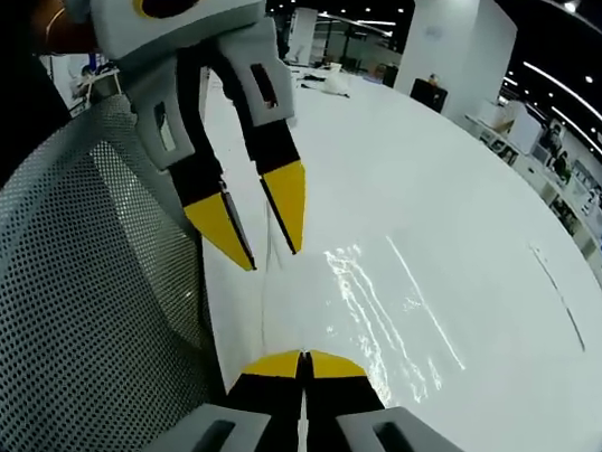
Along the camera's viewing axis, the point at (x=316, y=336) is 0.174 m out.
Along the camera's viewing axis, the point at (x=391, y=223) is 0.287 m out.
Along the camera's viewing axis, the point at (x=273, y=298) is 0.193 m out.
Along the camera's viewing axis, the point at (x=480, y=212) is 0.363 m out.
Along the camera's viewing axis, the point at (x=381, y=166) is 0.399 m out.
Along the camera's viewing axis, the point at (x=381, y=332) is 0.181 m out.
